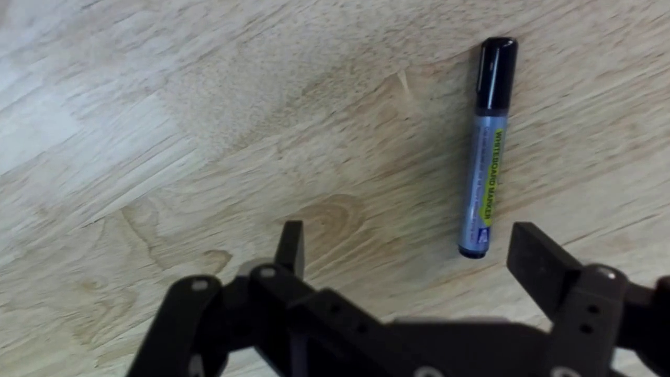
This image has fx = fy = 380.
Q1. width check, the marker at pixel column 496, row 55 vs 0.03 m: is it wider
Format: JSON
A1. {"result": false}

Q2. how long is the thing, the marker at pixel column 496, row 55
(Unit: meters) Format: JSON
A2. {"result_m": 0.126}

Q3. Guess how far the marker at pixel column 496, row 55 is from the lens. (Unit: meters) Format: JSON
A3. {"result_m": 0.196}

